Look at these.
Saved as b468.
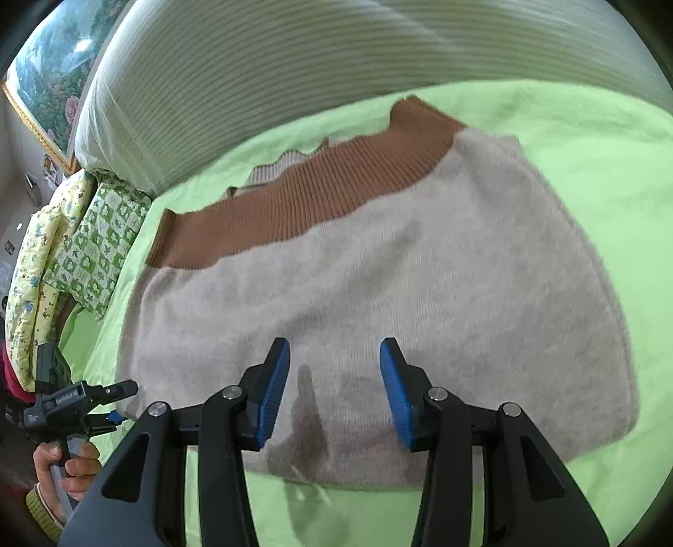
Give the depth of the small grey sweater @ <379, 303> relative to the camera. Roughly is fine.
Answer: 16 cm.
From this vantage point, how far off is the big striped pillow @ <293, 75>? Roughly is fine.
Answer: 23 cm.
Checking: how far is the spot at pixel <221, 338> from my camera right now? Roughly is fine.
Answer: 18 cm.
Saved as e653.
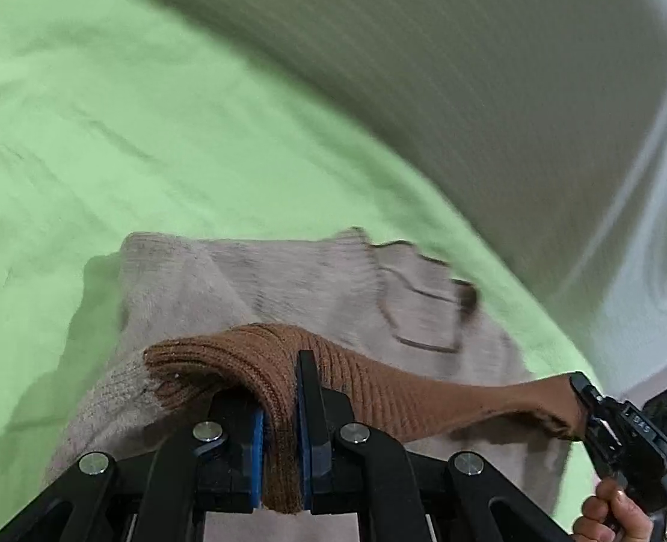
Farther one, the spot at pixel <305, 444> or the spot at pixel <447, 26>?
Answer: The spot at pixel <447, 26>.
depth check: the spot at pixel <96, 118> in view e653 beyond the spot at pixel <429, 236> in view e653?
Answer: No.
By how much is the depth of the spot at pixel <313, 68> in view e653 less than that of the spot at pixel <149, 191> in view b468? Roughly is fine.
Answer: 22 cm.
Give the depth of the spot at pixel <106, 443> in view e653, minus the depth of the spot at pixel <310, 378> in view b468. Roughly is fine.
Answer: -6 cm.
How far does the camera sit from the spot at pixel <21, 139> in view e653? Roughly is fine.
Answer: 12 cm.
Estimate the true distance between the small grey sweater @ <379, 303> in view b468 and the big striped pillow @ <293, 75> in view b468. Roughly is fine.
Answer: 28 cm.
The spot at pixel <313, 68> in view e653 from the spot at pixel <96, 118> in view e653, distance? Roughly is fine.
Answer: 15 cm.
